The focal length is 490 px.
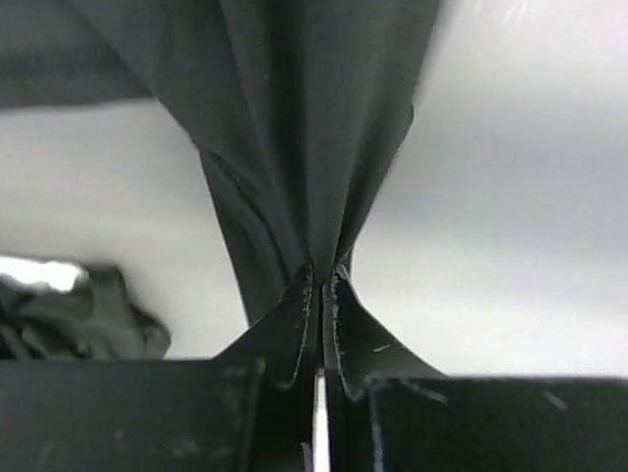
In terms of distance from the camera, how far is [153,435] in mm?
32

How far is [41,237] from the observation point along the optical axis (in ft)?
0.724

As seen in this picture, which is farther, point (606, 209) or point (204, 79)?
point (606, 209)

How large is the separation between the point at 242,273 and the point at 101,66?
0.310 feet

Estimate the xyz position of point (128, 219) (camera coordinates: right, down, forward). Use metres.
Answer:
(-0.078, -0.007, 0.204)

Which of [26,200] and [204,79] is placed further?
[26,200]

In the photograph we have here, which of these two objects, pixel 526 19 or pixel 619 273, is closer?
pixel 526 19

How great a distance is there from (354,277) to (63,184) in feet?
0.414

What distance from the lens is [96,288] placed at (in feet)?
0.743

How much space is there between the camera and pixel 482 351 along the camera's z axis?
0.262 metres

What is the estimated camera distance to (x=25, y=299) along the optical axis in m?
0.228

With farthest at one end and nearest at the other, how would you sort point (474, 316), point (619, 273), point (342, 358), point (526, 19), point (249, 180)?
1. point (474, 316)
2. point (619, 273)
3. point (249, 180)
4. point (526, 19)
5. point (342, 358)

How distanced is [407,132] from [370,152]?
0.013 meters

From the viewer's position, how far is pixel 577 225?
0.179 m

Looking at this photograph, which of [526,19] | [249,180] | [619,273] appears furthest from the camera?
[619,273]

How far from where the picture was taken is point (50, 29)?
141 mm

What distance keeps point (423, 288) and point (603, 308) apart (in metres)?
0.082

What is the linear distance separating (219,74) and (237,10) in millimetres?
21

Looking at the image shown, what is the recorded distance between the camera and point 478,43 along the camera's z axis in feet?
0.422

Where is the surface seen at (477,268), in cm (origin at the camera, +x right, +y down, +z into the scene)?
(6.9, 1.4, 20.6)

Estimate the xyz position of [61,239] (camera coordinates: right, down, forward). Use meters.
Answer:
(-0.113, 0.002, 0.220)

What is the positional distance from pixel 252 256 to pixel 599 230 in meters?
0.132

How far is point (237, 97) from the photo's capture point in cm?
15.2
